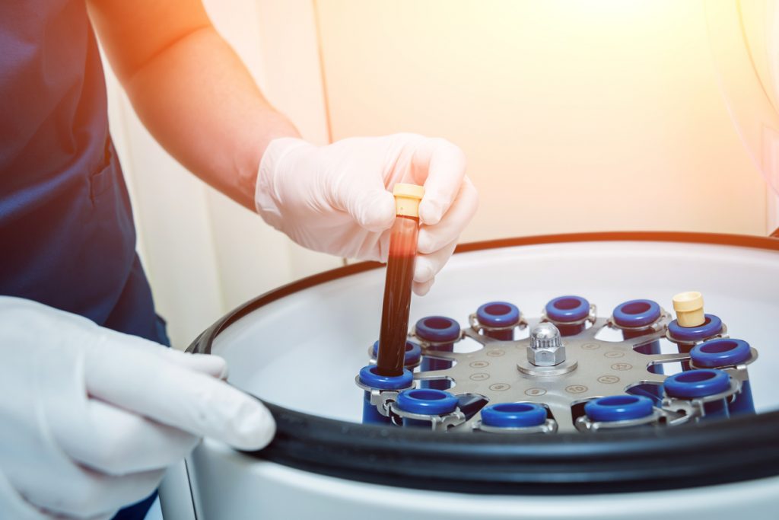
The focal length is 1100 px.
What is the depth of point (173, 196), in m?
0.917
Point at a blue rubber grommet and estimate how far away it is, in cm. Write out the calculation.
Position in the image: (513, 415)
Opposite edges: (481, 416), (545, 414)
Apparent size = √((545 - 481)² + (416 - 414)²) = 64 px
Real size ≈ 2.9 cm
Depth = focal length × real size / apparent size = 1100 × 2.9 / 64 = 49.8 cm
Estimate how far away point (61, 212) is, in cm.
67.6
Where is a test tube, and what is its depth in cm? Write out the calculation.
Position in the image: (399, 279)
Opposite edges: (389, 374), (409, 184)
Apparent size = √((409 - 389)² + (374 - 184)²) = 191 px
Real size ≈ 10.2 cm
Depth = focal length × real size / apparent size = 1100 × 10.2 / 191 = 58.7 cm
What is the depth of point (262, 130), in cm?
74.0
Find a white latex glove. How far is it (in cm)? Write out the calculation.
Position in the image: (362, 196)
Opposite edges: (256, 186), (476, 206)
Apparent size = √((476 - 256)² + (206 - 186)²) = 221 px
Real size ≈ 13.6 cm
Depth = focal length × real size / apparent size = 1100 × 13.6 / 221 = 67.7 cm
